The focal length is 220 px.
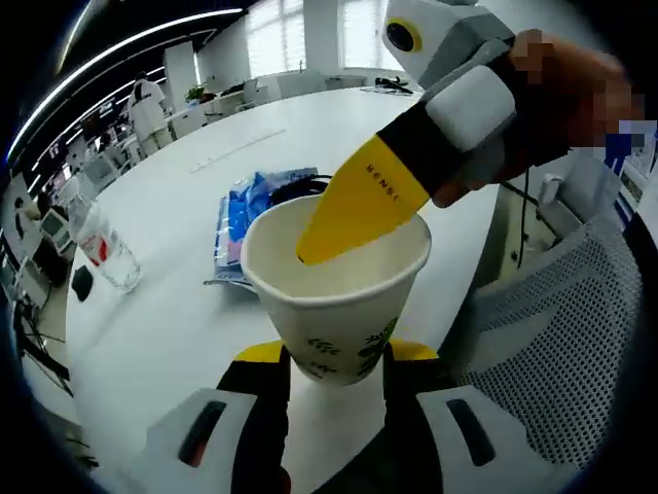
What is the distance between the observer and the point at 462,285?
0.655 ft

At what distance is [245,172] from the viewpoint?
38.5cm

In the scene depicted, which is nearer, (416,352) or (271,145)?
(416,352)

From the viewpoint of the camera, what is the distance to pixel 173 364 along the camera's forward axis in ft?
0.476

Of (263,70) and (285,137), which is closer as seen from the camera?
(285,137)

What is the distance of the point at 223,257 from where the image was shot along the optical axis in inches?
8.21

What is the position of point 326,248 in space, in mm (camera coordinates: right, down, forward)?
(-4, 1, 88)

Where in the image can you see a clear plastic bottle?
(108, 252)

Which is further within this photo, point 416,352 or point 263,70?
point 263,70

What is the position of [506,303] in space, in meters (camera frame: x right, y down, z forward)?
(0.153, 0.052, 0.146)

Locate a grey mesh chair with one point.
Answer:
(555,350)

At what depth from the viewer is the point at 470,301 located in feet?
0.620

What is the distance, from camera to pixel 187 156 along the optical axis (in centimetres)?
51.8

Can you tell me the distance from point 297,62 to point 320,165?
3608mm

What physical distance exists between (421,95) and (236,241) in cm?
171.8

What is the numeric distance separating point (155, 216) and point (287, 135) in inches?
15.36

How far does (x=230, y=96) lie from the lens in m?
2.493

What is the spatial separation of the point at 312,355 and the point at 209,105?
3745 mm

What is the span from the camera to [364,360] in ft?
0.271

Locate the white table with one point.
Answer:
(154, 329)

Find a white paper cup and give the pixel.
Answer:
(334, 300)
